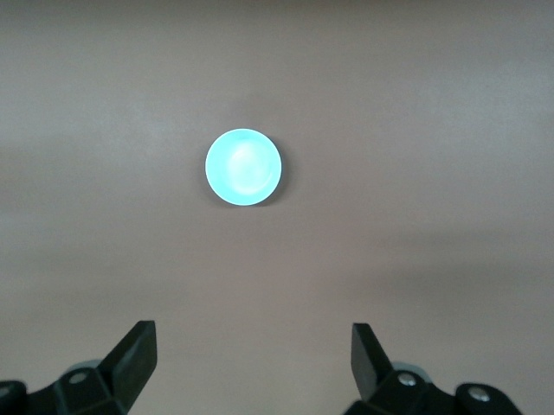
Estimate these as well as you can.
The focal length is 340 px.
Input: Range to pixel (x=493, y=54)? (Unit: millimetres) Tell me briefly.
Output: That's 529mm.
Input: In this image, is pixel (x=334, y=164) over 1000mm away from the camera? Reply YES or NO.
Output: NO
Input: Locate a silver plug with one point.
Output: I can't answer that: there isn't a silver plug in the photo.
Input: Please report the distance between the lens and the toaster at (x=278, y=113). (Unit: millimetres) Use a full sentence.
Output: This image doesn't seem to have a toaster in it.
